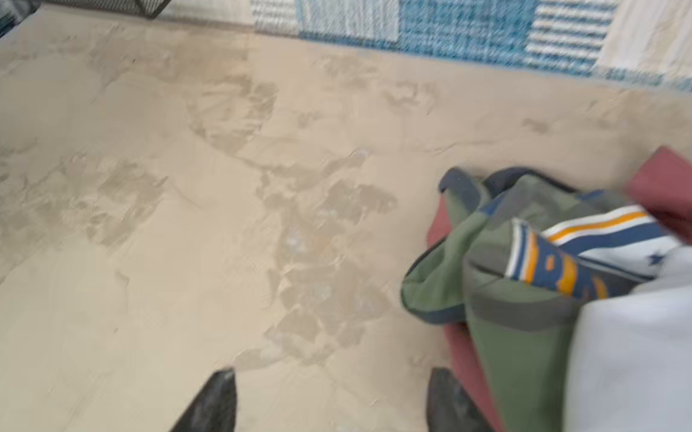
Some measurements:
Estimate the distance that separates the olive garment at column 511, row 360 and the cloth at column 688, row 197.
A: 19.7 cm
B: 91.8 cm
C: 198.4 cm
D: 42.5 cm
A
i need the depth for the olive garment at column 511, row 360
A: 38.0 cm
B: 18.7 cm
B
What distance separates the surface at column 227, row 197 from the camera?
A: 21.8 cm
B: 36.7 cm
B
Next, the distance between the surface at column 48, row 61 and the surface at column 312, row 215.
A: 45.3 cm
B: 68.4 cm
A
